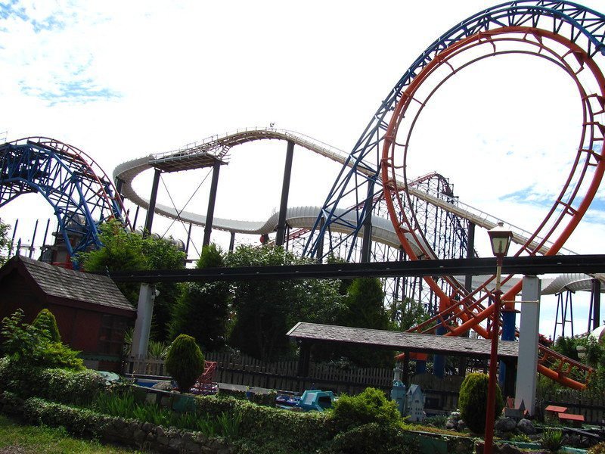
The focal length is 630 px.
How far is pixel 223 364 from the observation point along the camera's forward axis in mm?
20859

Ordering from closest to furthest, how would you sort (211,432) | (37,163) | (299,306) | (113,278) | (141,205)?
1. (211,432)
2. (113,278)
3. (299,306)
4. (37,163)
5. (141,205)

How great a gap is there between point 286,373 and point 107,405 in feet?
31.5

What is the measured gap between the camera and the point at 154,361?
17969 mm

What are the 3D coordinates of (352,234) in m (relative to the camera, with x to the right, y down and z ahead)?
(2.61, 0.42, 33.44)

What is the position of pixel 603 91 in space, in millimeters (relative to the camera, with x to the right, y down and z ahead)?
(10360, -4667, 21812)

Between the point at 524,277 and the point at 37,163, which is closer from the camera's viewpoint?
the point at 524,277

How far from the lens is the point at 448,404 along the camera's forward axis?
1792 cm

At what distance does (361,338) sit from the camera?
1761 centimetres

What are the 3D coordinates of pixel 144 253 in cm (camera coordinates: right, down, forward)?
(-746, 126, 2989)

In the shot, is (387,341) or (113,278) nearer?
(387,341)

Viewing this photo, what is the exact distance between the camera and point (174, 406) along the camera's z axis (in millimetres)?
10359

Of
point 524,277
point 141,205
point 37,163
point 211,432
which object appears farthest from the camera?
point 141,205

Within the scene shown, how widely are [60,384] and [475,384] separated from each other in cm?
709

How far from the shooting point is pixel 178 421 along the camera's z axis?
9.86m

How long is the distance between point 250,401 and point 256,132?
97.0ft

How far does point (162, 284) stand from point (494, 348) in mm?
21179

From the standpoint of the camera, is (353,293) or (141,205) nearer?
(353,293)

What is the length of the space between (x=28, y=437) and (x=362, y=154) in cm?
2278

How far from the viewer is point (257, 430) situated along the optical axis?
912 centimetres

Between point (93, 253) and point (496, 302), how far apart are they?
21.5 m

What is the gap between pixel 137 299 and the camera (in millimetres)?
24375

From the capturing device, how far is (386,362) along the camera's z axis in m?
23.9
